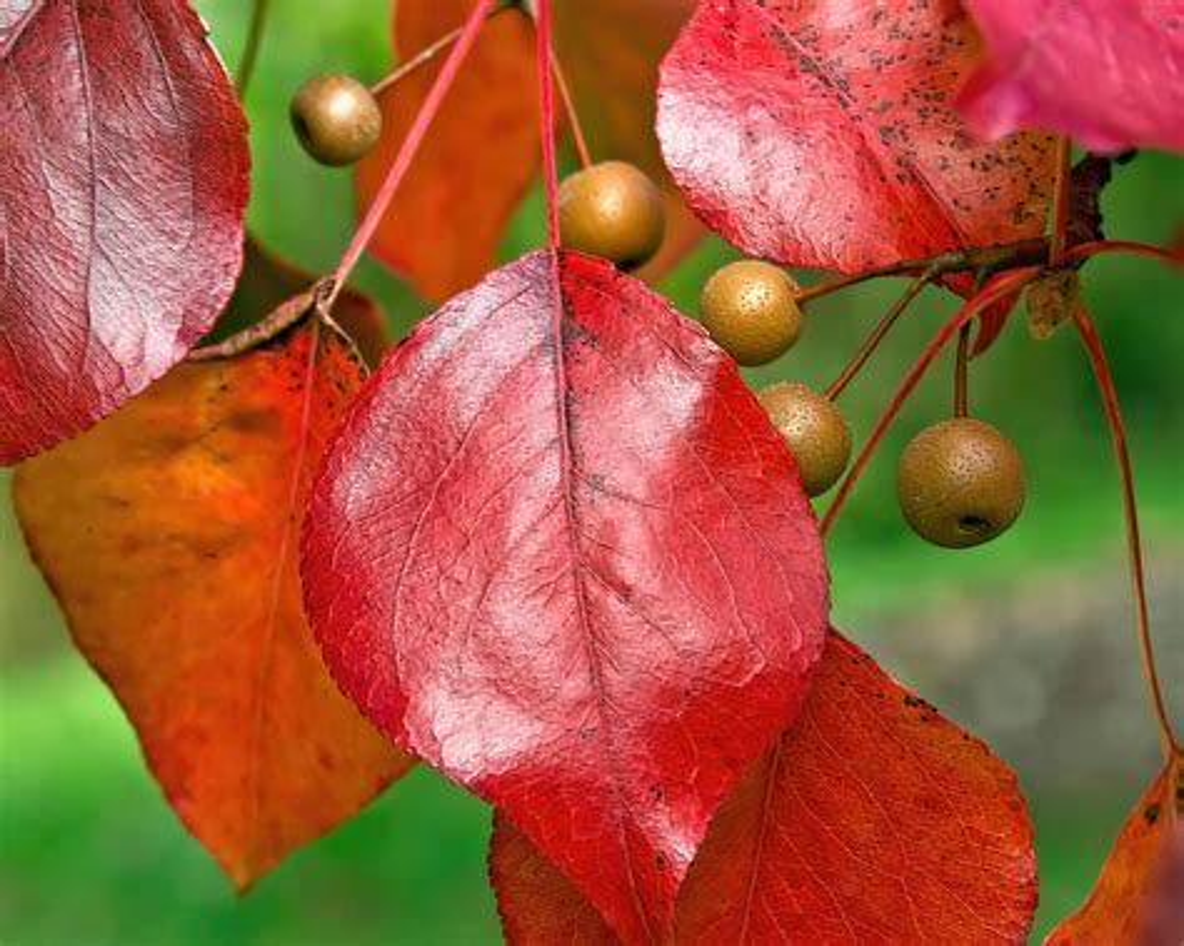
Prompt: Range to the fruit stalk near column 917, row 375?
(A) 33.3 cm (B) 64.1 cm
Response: A

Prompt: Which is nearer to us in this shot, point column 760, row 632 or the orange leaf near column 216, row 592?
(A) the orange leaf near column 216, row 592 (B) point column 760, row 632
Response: B

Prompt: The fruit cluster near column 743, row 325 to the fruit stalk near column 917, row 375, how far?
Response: 1.8 cm

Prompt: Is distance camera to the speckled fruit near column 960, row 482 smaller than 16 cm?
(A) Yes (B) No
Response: B

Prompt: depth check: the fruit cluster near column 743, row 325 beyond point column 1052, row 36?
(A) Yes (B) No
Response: A

